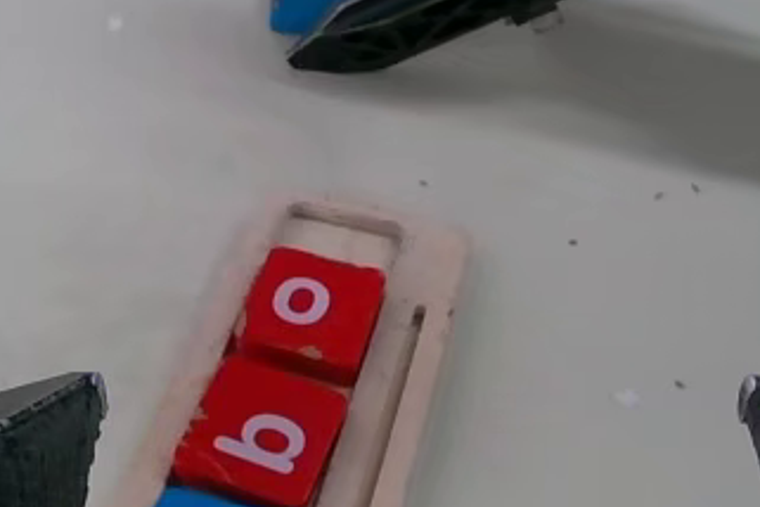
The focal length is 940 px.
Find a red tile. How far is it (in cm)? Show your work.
Position in the image: (263, 430)
Opposite edges: (198, 415), (328, 458)
Apparent size = sqrt((328 - 198)^2 + (458 - 415)^2) = 137 px
Actual size: about 3.0 cm
Depth = focal length * actual size / apparent size = 940 * 3.0 / 137 = 20.6 cm
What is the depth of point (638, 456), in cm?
21.9
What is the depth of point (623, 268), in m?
0.256
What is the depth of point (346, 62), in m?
0.296
